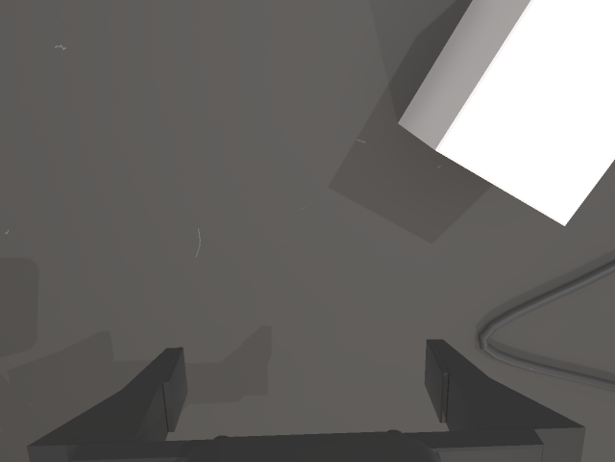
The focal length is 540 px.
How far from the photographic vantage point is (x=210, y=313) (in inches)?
10.59

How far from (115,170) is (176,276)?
0.06 metres

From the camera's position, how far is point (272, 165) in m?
0.24

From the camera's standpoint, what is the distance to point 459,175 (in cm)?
25.0

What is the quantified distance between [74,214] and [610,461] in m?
0.32

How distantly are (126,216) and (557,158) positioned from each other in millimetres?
184

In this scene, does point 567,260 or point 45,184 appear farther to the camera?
point 567,260

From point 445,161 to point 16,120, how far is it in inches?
7.58

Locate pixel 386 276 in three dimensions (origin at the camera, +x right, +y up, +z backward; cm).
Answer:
(3.9, -2.3, -26.5)

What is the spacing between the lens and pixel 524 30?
0.546 feet

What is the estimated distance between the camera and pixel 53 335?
10.64 inches

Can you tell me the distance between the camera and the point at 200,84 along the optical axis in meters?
0.23

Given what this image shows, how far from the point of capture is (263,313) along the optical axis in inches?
10.62

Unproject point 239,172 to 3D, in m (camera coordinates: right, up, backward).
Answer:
(-0.031, 0.027, -0.246)

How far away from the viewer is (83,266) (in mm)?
259

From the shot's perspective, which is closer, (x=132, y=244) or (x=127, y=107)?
(x=127, y=107)
